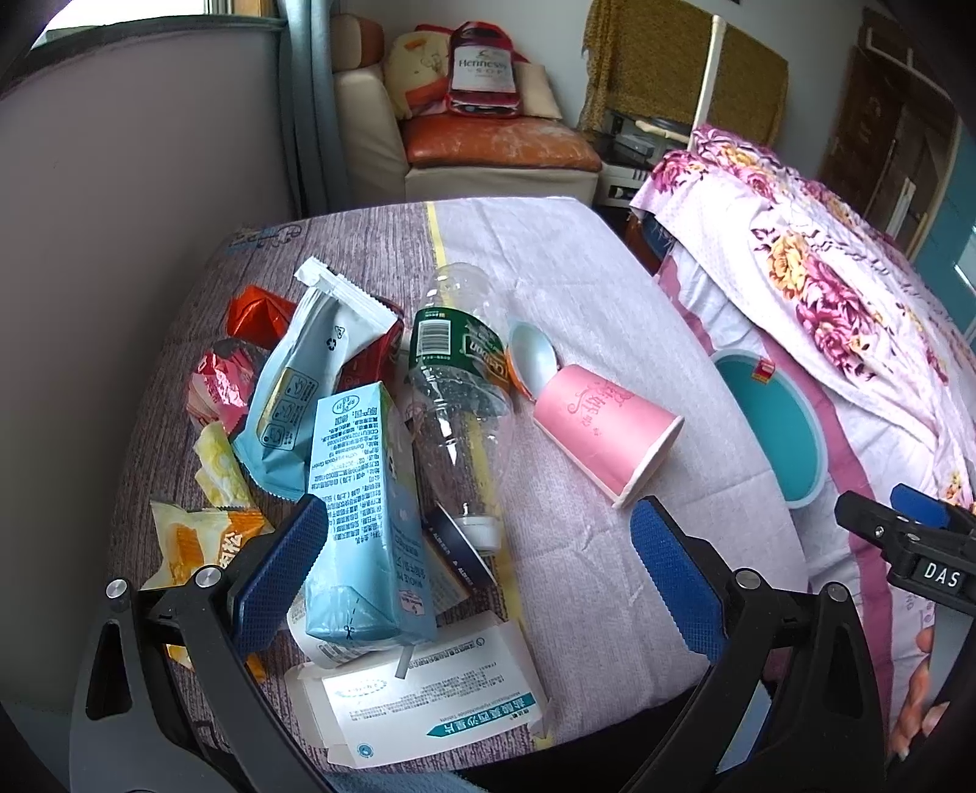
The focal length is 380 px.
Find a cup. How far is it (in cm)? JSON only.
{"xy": [618, 436], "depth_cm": 20.7}
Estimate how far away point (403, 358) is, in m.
0.246
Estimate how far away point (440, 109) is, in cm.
109.1
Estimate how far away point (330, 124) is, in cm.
76.4
